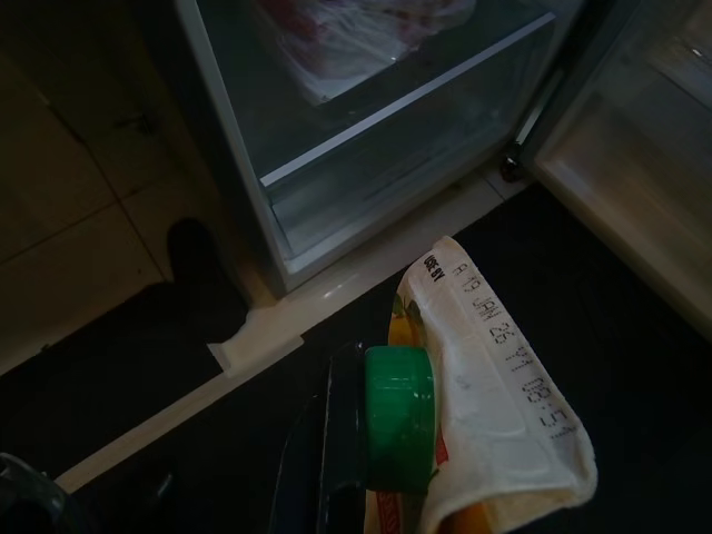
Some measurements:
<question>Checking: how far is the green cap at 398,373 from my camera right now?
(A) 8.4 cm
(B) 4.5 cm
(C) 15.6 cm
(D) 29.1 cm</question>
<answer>(A) 8.4 cm</answer>
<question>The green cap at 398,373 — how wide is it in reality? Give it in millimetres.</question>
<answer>12 mm.</answer>
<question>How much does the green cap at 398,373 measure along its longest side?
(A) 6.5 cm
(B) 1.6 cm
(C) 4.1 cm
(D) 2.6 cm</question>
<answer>(D) 2.6 cm</answer>
